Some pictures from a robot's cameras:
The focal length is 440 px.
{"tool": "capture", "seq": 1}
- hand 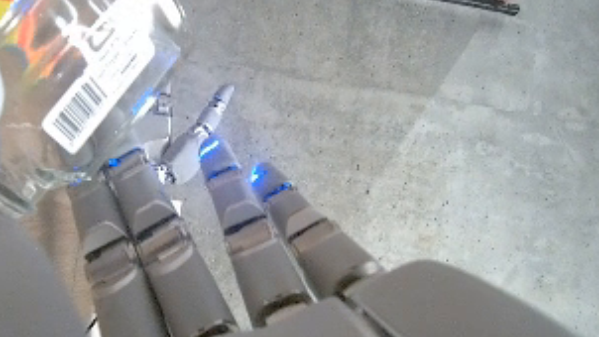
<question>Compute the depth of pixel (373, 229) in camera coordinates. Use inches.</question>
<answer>42.0</answer>
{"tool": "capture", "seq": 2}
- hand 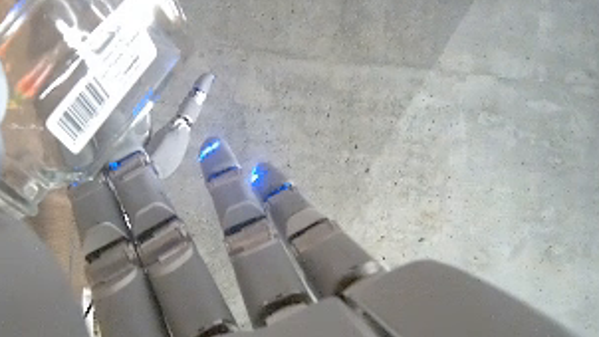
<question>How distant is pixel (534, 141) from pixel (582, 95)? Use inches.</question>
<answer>5.9</answer>
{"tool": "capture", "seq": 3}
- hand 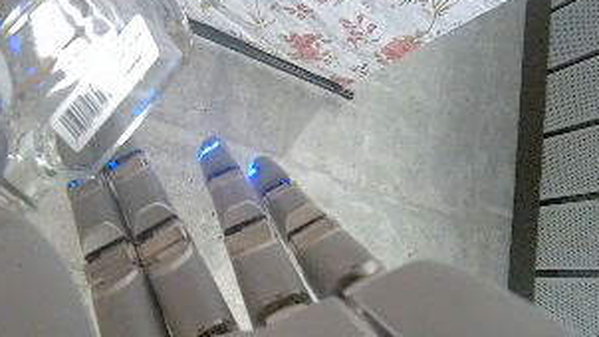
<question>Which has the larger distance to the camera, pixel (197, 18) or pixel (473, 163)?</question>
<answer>pixel (473, 163)</answer>
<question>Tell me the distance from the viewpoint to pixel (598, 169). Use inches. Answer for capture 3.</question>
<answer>57.2</answer>
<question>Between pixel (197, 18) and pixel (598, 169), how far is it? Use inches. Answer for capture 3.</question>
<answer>46.0</answer>
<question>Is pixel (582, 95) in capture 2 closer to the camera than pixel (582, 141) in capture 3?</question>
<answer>yes</answer>
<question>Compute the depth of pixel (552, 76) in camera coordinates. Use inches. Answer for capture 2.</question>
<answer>47.3</answer>
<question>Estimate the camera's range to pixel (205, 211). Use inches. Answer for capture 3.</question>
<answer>40.5</answer>
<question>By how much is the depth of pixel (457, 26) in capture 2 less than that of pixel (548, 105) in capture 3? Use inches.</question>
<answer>18.6</answer>
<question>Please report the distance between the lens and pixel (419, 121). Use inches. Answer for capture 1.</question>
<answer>44.7</answer>
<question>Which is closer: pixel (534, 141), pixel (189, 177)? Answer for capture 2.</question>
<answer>pixel (189, 177)</answer>
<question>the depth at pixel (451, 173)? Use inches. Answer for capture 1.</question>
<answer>44.9</answer>
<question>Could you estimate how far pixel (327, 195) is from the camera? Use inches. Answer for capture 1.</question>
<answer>41.2</answer>
